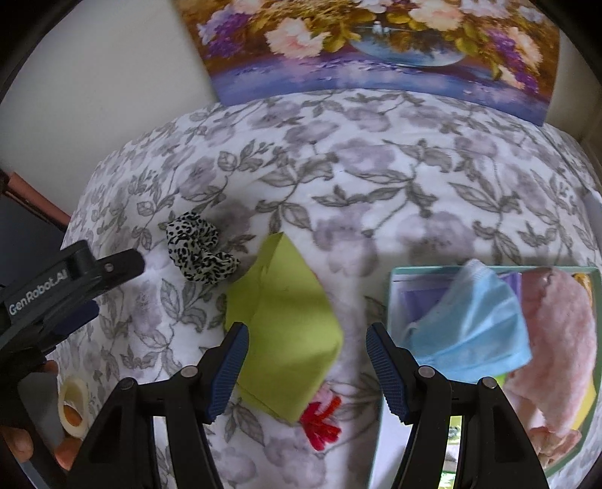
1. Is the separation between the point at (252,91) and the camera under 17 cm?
no
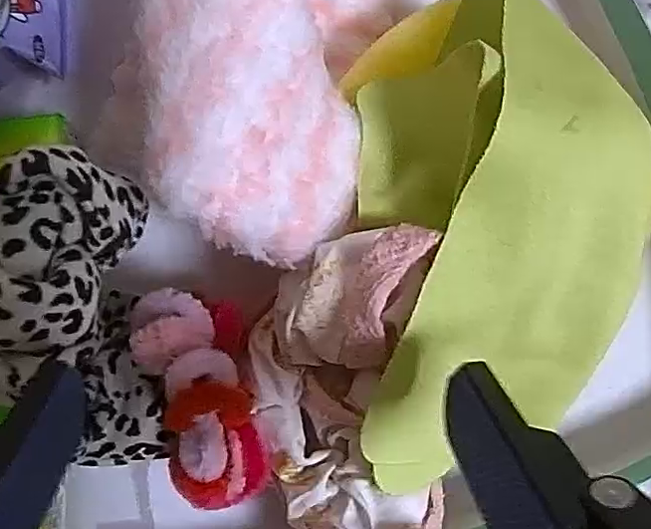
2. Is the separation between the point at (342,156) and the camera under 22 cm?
yes
